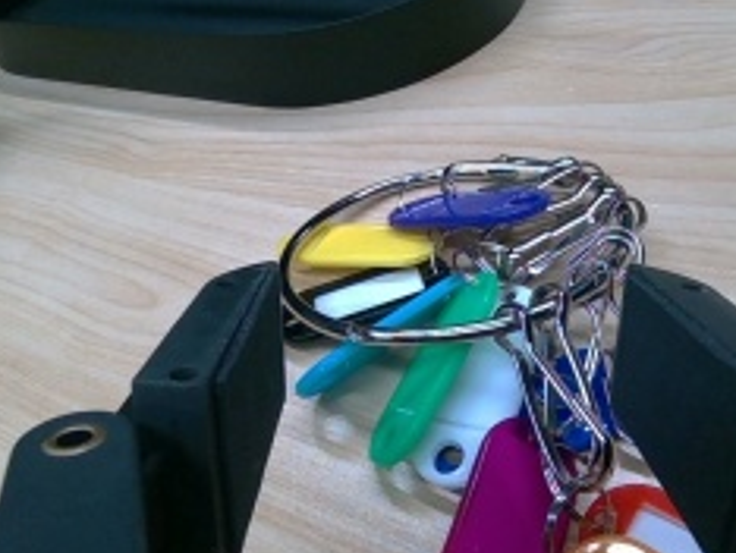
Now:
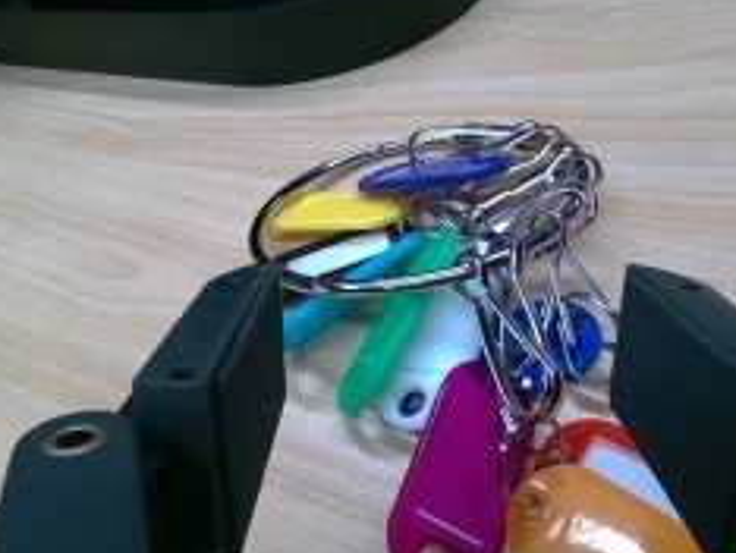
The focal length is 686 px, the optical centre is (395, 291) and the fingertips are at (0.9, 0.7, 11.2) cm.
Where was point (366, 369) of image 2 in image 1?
[401, 421]
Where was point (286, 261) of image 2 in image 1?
[315, 297]
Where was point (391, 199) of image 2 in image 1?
[424, 235]
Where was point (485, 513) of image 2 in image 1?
out of view
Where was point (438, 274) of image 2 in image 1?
[479, 326]
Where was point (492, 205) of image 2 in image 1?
[530, 248]
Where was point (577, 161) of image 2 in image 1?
[620, 204]
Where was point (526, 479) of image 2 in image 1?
[571, 548]
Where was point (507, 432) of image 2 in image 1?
[555, 501]
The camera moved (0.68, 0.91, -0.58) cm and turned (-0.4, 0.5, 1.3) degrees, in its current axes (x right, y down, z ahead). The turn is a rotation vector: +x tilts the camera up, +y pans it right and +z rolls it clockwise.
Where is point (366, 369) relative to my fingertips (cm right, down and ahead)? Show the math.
Match in image 1: (401, 421)
Lens distortion: small
Without the rotation = (401, 421) rotated by (0.4, -0.5, -1.3) degrees = (398, 416)
Shift in y = 416 - 369 = 47 px
Pixels from centre = 416 - 291 = 125 px
Depth = (focal length * move down - pixels from centre * move ahead) / shift = (686 * 0.91 - 125 * (-0.58)) / 47 = (624.26 - (-72.5)) / 47 = 696.76 / 47 = 14.8 cm
Right of the camera = (x - centre x) * depth / focal length = (366 - 395) * 14.8 / 686 = -0.6 cm
Down from the camera = (y - centre y) * depth / focal length = (369 - 291) * 14.8 / 686 = 1.7 cm
Offset = (right, down, depth) - fingertips = (-0.6, 1.7, 14.8) - (0.9, 0.7, 11.2) = (-1.5, 1.0, 3.6) cm
Would the fingertips close on that exact spot? no
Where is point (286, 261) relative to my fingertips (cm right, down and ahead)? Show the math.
Match in image 1: (315, 297)
Lens distortion: small
Without the rotation = (315, 297) rotated by (0.4, -0.5, -1.3) degrees = (309, 294)
Shift in y = 294 - 261 = 33 px
Pixels from centre = 294 - 291 = 3 px
Depth = (focal length * move down - pixels from centre * move ahead) / shift = (686 * 0.91 - 3 * (-0.58)) / 33 = (624.26 - (-1.74)) / 33 = 626 / 33 = 19.0 cm
Right of the camera = (x - centre x) * depth / focal length = (286 - 395) * 19.0 / 686 = -3.0 cm
Down from the camera = (y - centre y) * depth / focal length = (261 - 291) * 19.0 / 686 = -0.8 cm
Offset = (right, down, depth) - fingertips = (-3.0, -0.8, 19.0) - (0.9, 0.7, 11.2) = (-3.9, -1.5, 7.8) cm
Would the fingertips close on that exact spot? no
